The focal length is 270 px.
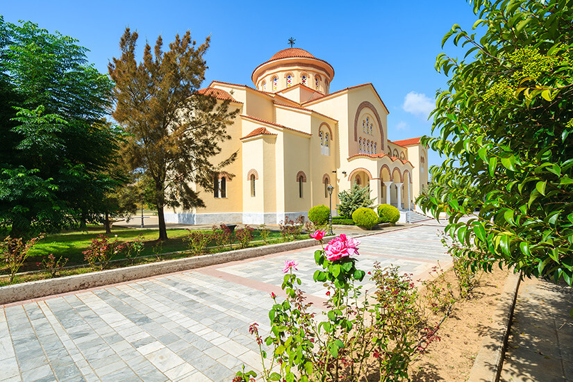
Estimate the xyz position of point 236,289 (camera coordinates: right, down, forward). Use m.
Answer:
(-1.17, 2.32, 6.29)

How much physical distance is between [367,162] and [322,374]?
23.7 m

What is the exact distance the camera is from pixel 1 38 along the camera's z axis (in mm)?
7652

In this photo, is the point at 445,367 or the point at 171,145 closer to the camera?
the point at 445,367

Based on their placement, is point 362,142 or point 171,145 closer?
point 171,145

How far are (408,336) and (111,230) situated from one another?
1940 centimetres

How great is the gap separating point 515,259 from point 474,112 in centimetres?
116

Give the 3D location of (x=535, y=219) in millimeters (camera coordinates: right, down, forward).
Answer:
(1485, 172, 1603)

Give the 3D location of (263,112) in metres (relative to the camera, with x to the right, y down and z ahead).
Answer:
(-2.10, -7.17, 24.69)

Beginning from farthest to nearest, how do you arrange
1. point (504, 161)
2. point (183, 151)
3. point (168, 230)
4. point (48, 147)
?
1. point (168, 230)
2. point (183, 151)
3. point (48, 147)
4. point (504, 161)

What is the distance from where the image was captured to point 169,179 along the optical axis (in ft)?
40.7

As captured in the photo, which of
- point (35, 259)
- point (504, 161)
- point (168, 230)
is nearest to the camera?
point (504, 161)

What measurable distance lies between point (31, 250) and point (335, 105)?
79.3 feet

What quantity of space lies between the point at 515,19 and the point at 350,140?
2477 centimetres

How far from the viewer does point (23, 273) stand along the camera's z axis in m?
6.77

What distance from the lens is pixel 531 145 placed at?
6.19ft

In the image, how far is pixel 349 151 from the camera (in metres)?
25.6

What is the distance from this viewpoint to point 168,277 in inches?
292

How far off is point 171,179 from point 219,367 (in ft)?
34.5

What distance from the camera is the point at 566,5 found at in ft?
5.51

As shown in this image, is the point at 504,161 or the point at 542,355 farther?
the point at 542,355

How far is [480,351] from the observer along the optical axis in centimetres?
318

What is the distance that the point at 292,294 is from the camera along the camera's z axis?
2.27 m
